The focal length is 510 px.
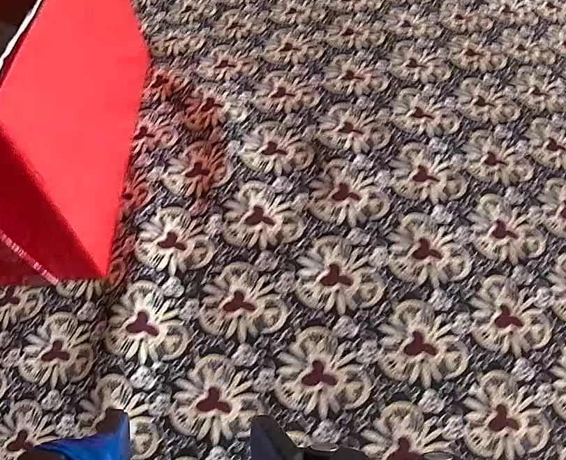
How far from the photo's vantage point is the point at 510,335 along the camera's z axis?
238mm

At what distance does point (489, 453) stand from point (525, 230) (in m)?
0.12

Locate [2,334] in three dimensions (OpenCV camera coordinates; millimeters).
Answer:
(-153, 55, 253)

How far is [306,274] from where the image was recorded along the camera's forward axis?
0.26 m

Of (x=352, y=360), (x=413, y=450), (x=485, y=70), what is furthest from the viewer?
(x=485, y=70)

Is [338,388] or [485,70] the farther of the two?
[485,70]

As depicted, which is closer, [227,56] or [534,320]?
[534,320]

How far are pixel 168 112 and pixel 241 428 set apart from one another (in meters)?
0.21

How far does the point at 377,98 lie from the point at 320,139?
55 mm

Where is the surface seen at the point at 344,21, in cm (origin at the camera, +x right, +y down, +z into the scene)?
(5.2, -16.1, 38.2)

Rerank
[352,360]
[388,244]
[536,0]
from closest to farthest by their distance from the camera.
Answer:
[352,360] → [388,244] → [536,0]

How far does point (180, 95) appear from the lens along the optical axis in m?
0.34

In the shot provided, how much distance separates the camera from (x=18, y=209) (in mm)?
210

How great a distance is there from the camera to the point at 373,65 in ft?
1.15

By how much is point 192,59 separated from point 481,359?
27.9 cm

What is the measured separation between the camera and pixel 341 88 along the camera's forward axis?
33.9cm

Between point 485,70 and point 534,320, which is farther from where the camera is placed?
point 485,70

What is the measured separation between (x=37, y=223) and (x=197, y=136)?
0.429 ft

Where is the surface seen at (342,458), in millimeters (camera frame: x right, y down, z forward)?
(12, 41, 89)

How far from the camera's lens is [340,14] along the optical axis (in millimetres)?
389

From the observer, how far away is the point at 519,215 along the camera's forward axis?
0.28 metres

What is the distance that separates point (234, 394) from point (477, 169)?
0.623ft

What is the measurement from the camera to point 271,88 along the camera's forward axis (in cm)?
34.5
